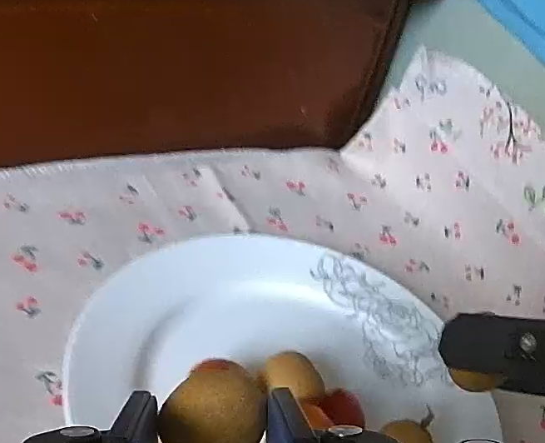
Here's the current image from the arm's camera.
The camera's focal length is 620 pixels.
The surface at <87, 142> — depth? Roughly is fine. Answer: It's roughly 14 in from the lens.
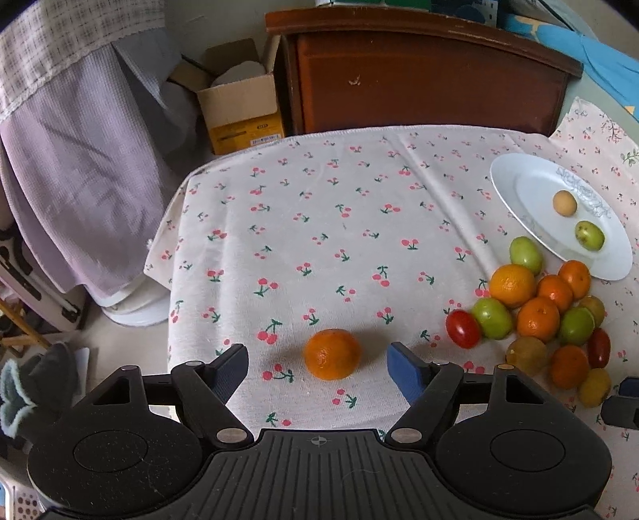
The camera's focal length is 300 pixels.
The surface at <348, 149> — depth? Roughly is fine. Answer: It's roughly 13 in from the lens.
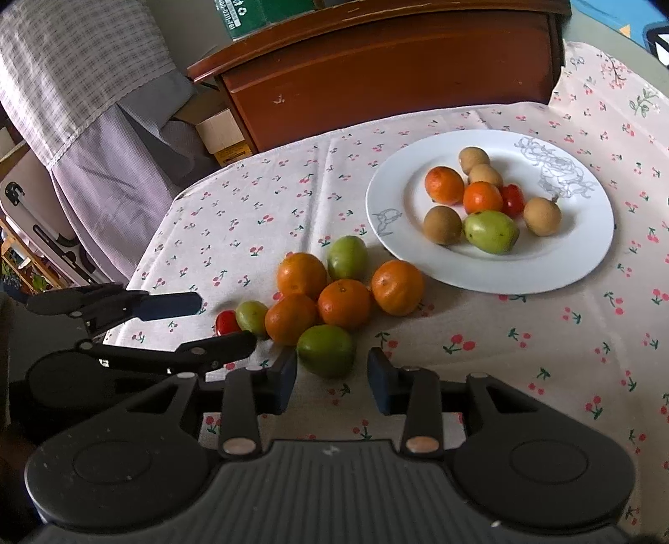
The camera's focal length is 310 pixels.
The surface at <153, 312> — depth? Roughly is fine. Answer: It's roughly 8 in from the lens.
